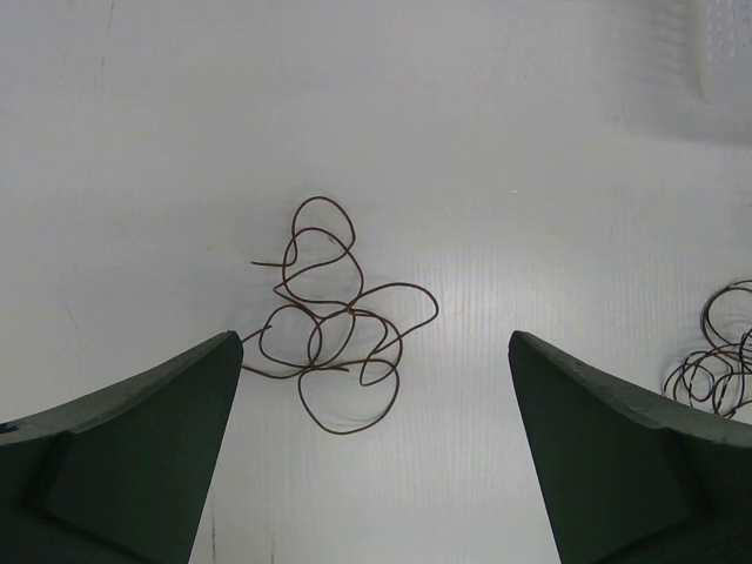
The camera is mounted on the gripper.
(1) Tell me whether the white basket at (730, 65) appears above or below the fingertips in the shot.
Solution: above
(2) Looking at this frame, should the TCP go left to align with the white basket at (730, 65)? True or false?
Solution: false
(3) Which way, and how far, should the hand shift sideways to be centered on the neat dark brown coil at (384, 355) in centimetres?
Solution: right by 0.6 centimetres
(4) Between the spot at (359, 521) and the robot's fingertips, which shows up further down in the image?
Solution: the spot at (359, 521)
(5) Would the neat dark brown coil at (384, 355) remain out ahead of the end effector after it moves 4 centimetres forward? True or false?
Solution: true
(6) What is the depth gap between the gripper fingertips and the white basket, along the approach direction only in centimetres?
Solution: approximately 25.5 centimetres
